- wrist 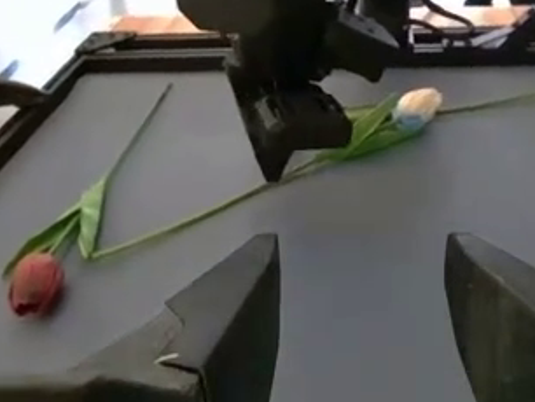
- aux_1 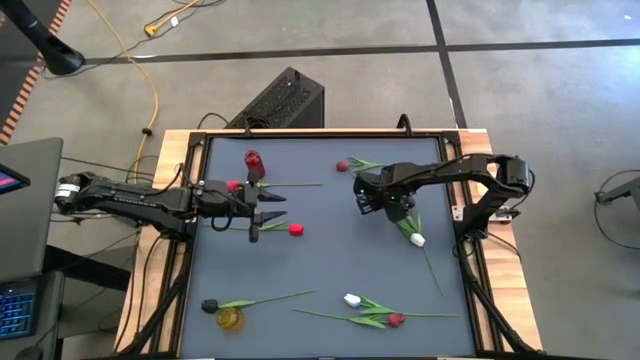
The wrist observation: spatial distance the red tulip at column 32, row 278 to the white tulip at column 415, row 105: 347mm
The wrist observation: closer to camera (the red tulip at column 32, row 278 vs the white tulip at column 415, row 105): The red tulip
